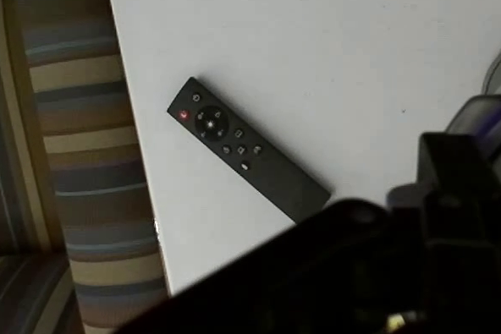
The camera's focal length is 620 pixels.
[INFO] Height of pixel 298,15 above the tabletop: 0 mm.
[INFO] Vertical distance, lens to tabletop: 472 mm.
